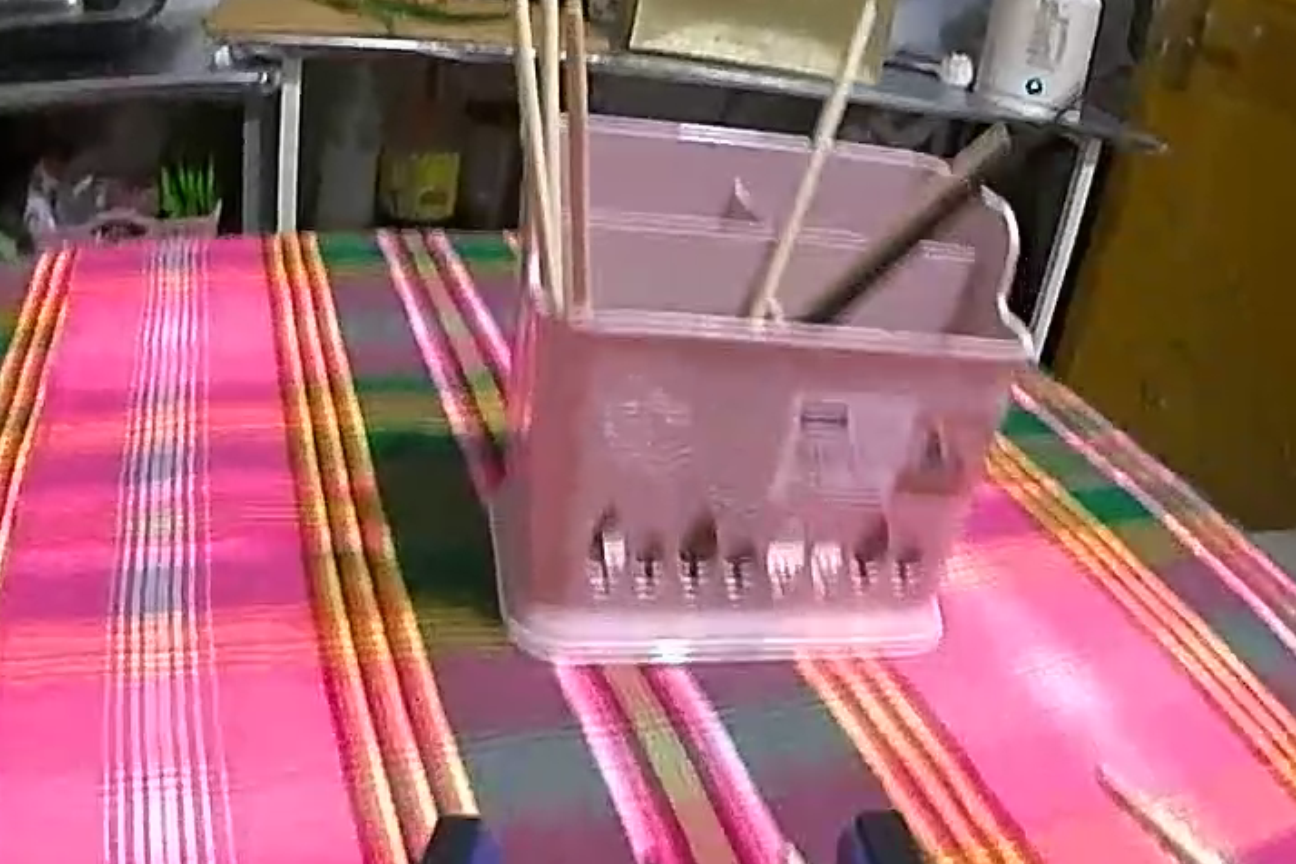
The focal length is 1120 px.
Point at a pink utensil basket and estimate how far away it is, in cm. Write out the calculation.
Position in the image: (712, 485)
Edges: (514, 374), (988, 445)
Span in the image = √((988 − 514)² + (445 − 374)²) = 479 px
Physical span ≈ 14.1 cm
Depth = focal length × physical span / span in the image = 1120 × 14.1 / 479 = 33.0 cm
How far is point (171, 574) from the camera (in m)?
0.337
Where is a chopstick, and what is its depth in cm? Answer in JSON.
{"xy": [1166, 821], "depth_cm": 30.9}
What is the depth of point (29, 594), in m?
0.316
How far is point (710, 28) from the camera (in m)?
1.157
